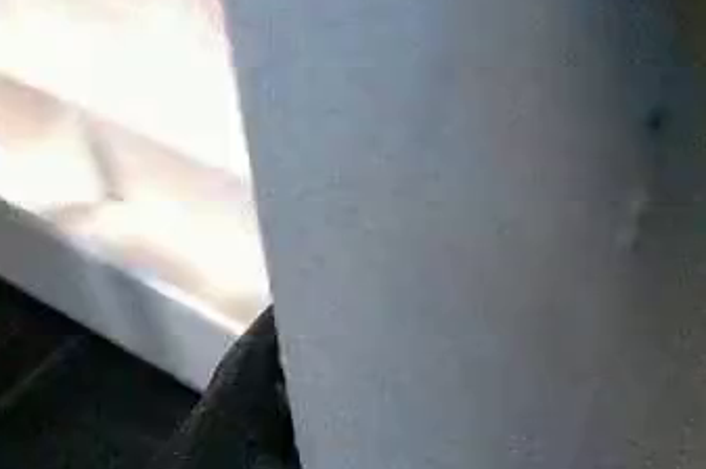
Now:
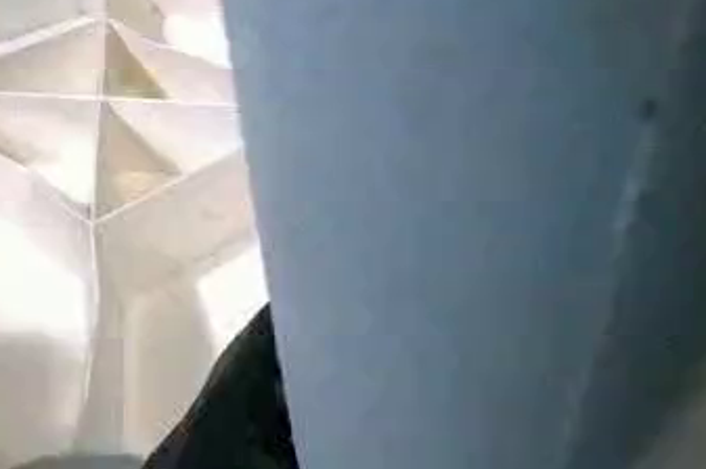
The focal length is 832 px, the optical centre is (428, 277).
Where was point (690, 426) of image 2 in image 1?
on the gripper
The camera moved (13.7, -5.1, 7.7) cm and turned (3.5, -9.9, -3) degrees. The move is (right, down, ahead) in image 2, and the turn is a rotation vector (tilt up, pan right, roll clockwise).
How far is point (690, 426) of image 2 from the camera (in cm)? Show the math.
Same point in image 1: it moves with the camera, so can't triangulate
Estimated depth ≈ 5.8 cm
